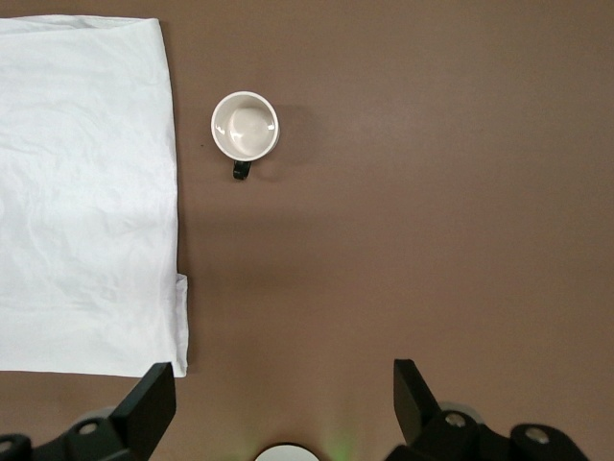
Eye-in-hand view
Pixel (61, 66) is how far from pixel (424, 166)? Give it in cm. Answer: 60.2
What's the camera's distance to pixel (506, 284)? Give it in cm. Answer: 64.0
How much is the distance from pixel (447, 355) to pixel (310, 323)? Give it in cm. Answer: 25.6
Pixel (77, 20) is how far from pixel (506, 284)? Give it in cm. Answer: 82.0
